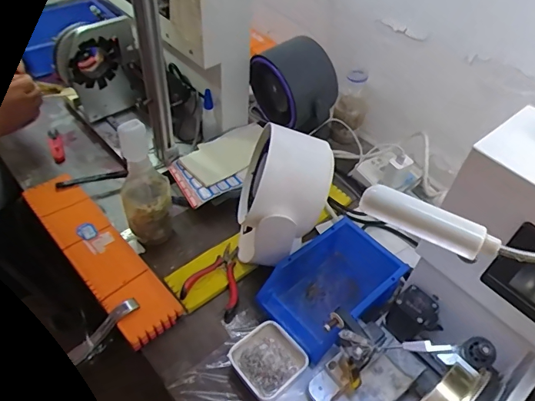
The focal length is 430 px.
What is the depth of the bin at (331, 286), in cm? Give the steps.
Edges: (282, 328), (379, 243)
Real size across the view: about 18.8 cm
Size in the image = sqrt((379 - 282)^2 + (328 - 243)^2) = 129 px
Distance = focal length * real size / size in the image = 430 * 18.8 / 129 = 62.7 cm
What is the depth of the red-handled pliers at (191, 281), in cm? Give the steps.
Edges: (228, 245), (228, 322)
Real size across the view: about 11.9 cm
Size in the image = 322 - 245 = 77 px
Distance = focal length * real size / size in the image = 430 * 11.9 / 77 = 66.5 cm
